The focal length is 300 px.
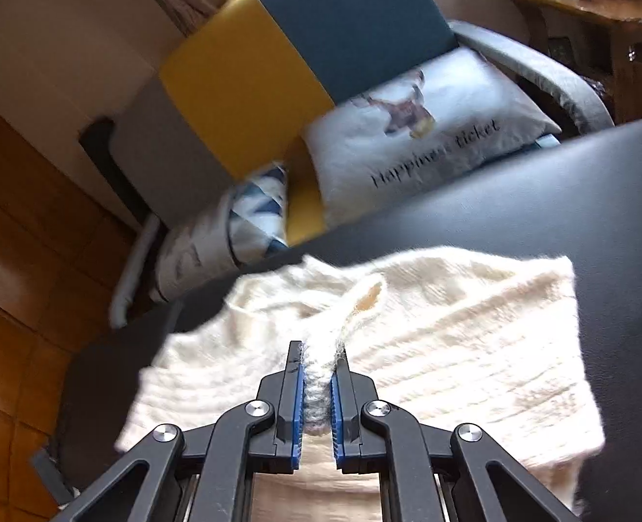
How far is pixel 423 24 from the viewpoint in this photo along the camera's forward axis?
0.557 metres

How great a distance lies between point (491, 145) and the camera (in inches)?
18.99

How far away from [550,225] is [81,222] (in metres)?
1.711

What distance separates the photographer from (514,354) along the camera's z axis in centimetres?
16.6

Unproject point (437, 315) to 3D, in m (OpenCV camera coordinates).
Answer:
(0.085, 0.039, 0.206)

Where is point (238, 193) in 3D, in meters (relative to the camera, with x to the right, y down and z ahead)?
(-0.219, -0.181, 0.776)

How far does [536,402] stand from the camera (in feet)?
0.449

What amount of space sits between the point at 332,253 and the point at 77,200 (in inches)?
61.01

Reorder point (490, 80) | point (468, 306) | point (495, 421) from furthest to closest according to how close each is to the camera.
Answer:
1. point (490, 80)
2. point (468, 306)
3. point (495, 421)

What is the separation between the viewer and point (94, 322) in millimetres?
1086

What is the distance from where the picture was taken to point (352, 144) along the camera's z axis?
1.963ft

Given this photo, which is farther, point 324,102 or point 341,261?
point 324,102

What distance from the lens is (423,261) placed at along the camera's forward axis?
0.231 metres

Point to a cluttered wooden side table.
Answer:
(607,1)

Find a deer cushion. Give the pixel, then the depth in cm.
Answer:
(426, 138), 52.3 cm

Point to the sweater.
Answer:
(436,333)

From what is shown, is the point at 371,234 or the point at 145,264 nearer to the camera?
the point at 371,234

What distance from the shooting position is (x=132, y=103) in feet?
2.508

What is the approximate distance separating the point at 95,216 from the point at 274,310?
150.8cm

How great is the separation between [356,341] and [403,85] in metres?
0.594
